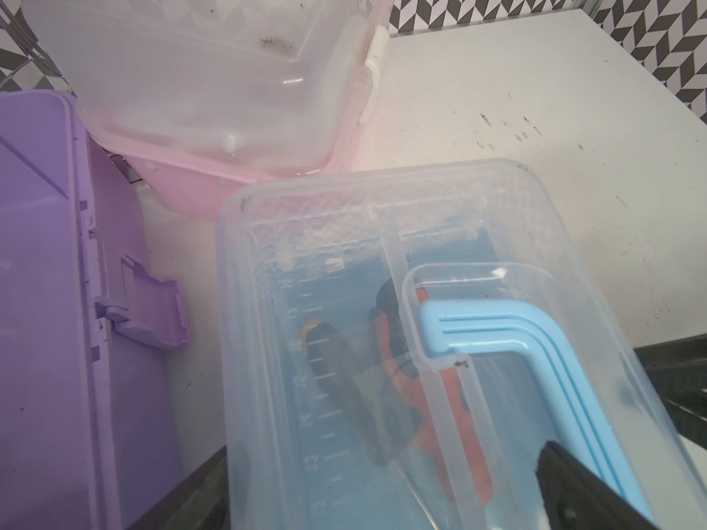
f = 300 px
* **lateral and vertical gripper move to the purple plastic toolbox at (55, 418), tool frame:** Left: 193 mm, then down: 65 mm.
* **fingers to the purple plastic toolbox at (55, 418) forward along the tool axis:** 63 mm.
